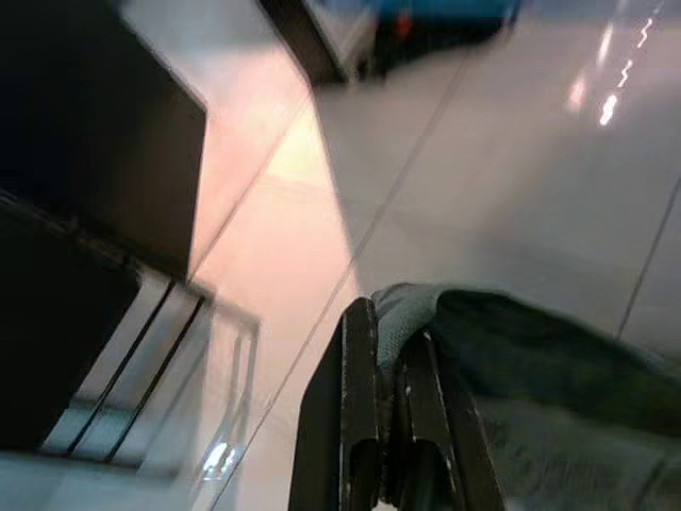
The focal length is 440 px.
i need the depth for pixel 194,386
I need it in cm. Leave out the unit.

97.8

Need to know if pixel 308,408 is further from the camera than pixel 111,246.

no

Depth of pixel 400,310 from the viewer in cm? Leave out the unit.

8.9

